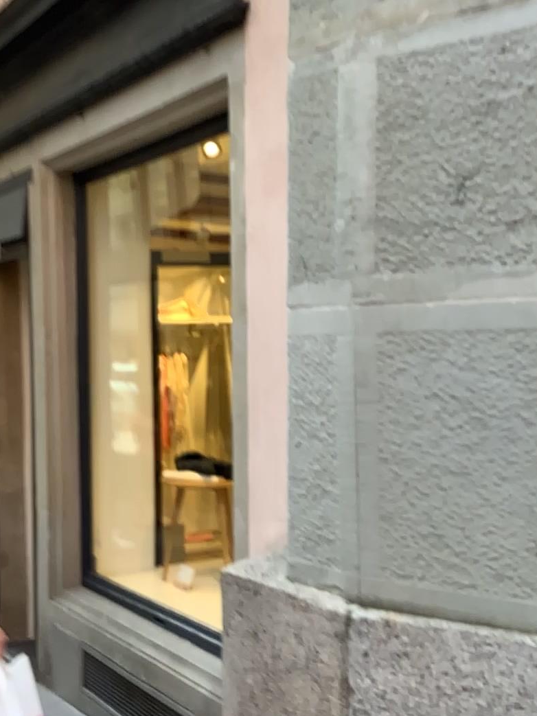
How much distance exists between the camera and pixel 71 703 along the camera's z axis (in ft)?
16.1

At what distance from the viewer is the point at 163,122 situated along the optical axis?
4.27 meters

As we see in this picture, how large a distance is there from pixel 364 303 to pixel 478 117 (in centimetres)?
55

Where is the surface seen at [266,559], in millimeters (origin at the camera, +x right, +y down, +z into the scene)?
(-4, 609, 3361)

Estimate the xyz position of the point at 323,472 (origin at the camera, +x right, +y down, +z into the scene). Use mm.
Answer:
(151, 314, 3041)

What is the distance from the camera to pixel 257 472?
11.2 feet

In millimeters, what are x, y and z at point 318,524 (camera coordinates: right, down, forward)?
(140, 463, 3102)

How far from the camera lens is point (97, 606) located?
490 cm

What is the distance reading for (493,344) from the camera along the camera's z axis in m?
2.64

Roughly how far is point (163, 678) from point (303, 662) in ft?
4.54

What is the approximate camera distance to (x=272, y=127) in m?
3.24

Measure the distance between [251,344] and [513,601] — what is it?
3.87ft

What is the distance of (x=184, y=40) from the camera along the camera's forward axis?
13.0 feet

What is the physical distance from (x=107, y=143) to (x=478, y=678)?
2.87 metres

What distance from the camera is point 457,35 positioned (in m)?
2.70

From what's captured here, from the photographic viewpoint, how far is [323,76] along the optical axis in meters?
3.04
